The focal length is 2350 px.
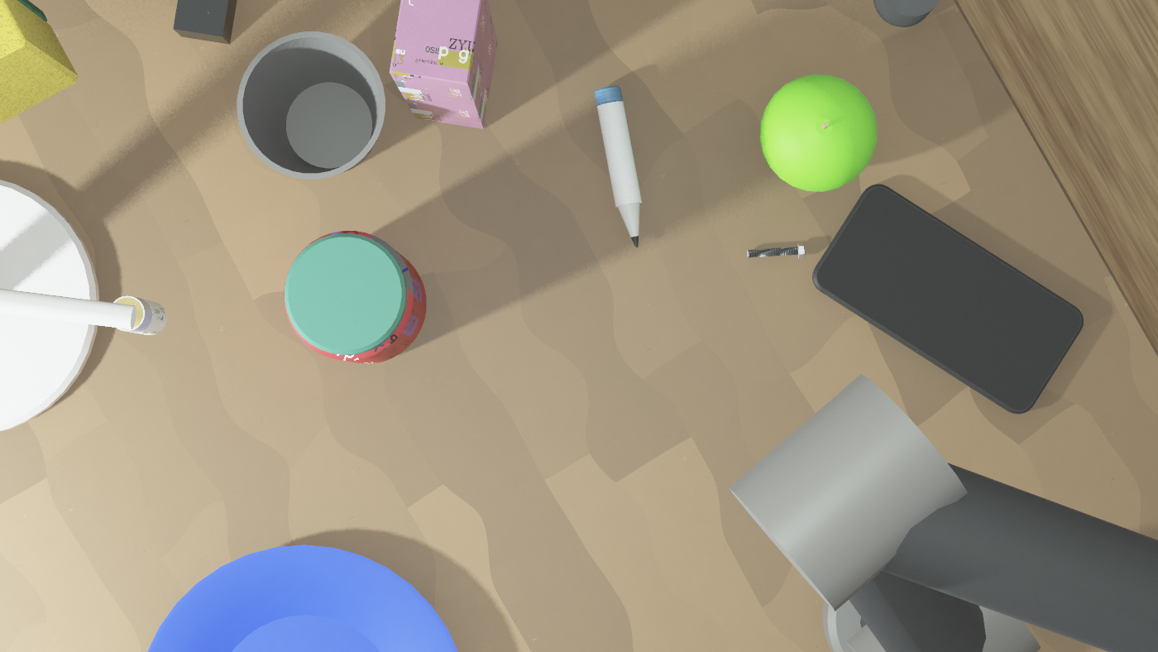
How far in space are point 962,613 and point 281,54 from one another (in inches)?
18.18

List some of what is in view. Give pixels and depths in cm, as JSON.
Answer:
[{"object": "jar", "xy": [354, 298], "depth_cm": 117.4}, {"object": "battery", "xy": [145, 315], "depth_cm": 93.5}]

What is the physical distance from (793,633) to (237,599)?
305mm

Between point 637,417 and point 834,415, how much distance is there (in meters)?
0.402

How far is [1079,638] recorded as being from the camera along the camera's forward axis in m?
0.929

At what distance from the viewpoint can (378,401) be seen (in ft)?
4.261

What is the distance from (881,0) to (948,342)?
0.191 metres

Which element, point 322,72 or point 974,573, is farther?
point 322,72

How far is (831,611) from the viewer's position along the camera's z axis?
4.141 ft

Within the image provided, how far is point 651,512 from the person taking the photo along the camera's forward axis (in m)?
1.297

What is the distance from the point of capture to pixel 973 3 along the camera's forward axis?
6.450ft

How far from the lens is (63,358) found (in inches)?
50.62

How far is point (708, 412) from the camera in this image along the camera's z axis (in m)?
1.298

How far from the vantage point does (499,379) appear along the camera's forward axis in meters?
1.299

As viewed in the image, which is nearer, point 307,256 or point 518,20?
point 307,256

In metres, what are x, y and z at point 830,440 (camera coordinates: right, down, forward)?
(0.096, 0.044, 0.895)

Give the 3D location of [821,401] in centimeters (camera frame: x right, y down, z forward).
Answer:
(13.4, 4.2, 129.9)

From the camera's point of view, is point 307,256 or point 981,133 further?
point 981,133
